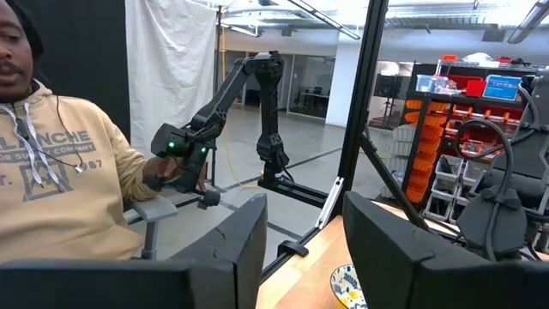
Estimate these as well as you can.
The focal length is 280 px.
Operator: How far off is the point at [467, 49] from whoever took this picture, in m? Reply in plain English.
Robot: Roughly 4.42 m.
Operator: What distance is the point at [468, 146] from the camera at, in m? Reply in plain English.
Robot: The point at [468, 146] sits about 2.02 m away.
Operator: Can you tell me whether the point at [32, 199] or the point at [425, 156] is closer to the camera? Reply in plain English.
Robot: The point at [32, 199] is nearer.
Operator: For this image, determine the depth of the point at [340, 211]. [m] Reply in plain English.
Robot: About 0.76 m.
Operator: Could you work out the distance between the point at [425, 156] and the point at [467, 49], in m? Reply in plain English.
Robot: Around 3.18 m.
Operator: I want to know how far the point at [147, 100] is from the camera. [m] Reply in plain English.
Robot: I'd say 2.17 m.
